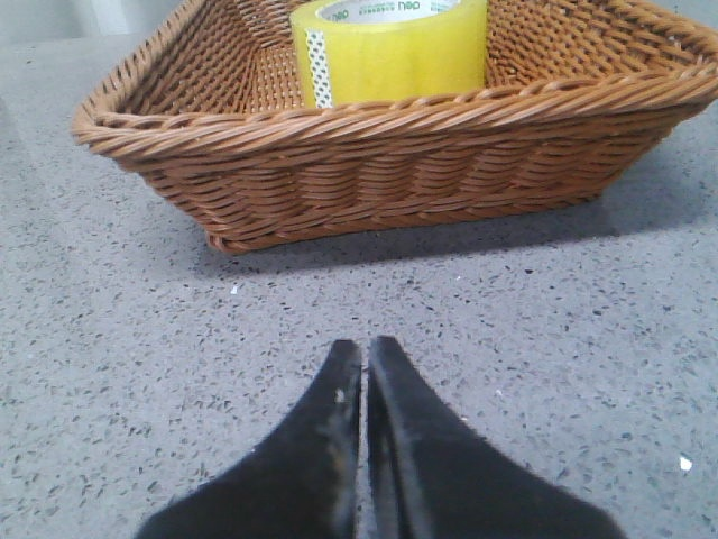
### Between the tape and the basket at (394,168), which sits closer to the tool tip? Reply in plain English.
the basket

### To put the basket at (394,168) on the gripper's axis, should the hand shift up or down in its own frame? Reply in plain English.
The gripper should go up.

